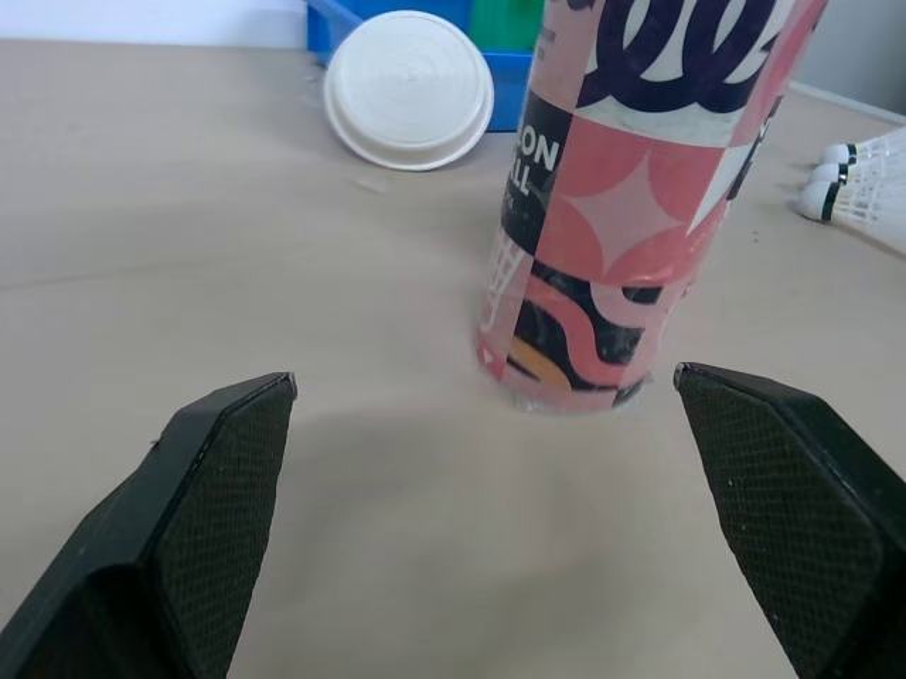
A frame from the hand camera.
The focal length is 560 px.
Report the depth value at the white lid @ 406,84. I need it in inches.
Approximately 12.8 in.
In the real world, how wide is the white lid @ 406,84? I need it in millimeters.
Approximately 94 mm.
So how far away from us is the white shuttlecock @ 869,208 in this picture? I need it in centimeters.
Approximately 35.2 cm.
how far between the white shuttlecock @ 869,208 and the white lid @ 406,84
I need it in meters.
Approximately 0.302 m.
